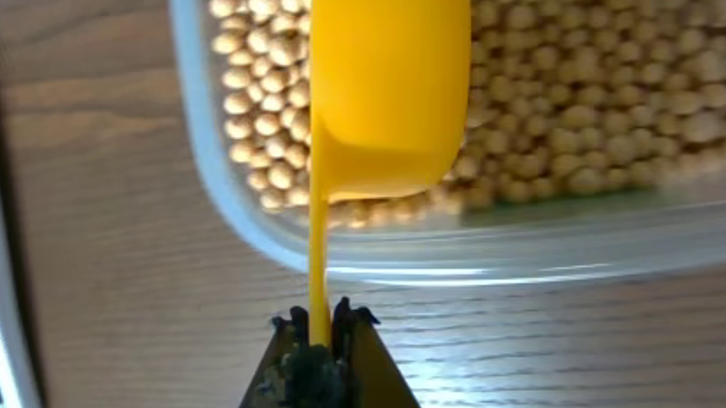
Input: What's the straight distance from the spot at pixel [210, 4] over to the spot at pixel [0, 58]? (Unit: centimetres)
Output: 17.3
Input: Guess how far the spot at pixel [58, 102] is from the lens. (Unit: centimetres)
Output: 24.5
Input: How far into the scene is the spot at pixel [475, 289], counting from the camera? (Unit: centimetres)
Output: 20.6
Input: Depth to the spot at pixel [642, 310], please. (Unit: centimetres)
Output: 19.3
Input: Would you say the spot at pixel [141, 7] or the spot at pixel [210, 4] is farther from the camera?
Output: spot at pixel [141, 7]
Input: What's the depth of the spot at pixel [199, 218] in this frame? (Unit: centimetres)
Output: 23.3
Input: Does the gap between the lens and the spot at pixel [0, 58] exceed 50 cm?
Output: no
